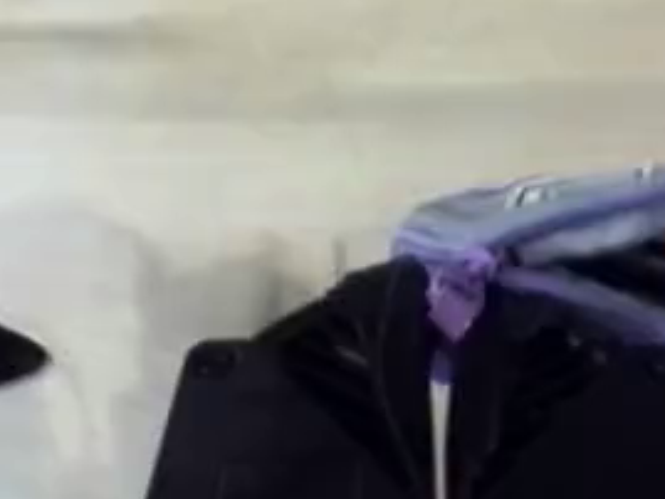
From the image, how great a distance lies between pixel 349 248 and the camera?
1.166 ft

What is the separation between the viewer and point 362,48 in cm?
35.7

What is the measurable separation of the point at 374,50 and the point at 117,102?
137mm

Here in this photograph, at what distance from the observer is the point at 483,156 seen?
326 millimetres

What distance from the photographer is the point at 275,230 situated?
1.231 feet

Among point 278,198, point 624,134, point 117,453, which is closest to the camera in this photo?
point 624,134

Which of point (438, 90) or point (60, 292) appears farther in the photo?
point (60, 292)

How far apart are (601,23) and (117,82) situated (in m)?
0.228

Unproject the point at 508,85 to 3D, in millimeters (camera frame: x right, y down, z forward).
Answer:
(64, -60, 322)

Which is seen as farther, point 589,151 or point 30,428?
point 30,428

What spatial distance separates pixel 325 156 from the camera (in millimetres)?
364

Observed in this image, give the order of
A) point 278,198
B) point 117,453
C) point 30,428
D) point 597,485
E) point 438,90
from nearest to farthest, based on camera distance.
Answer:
point 597,485, point 438,90, point 278,198, point 117,453, point 30,428

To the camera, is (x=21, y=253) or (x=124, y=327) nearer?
(x=124, y=327)

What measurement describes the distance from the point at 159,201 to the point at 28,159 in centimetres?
8.8

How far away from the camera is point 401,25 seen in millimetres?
348

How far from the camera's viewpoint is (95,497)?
1.380 feet

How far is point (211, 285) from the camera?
39.2 centimetres

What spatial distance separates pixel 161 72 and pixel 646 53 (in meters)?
0.217

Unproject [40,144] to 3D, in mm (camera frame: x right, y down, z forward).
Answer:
(-139, -51, 454)

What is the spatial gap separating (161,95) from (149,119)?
1.3 cm

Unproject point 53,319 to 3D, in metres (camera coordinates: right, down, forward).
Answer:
(-0.129, 0.033, 0.441)

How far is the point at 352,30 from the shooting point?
360mm

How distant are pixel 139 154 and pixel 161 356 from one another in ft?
0.300
